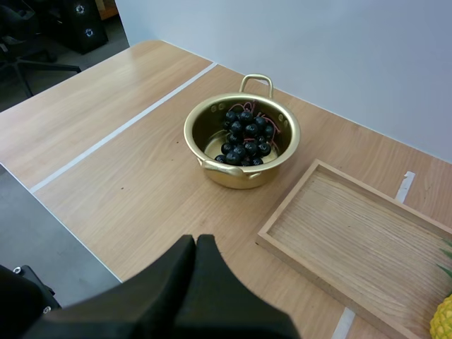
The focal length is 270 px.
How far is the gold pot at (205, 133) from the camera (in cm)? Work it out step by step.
Actual span ≈ 15.8 cm
Edges: (219, 95), (271, 178)
Span in the image = sqrt((271 - 219)^2 + (178 - 95)^2) = 98 px
Distance = focal length * actual span / span in the image = 270 * 15.8 / 98 = 43.5 cm
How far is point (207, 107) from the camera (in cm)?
43.1
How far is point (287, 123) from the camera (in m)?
0.413
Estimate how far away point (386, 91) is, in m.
0.436
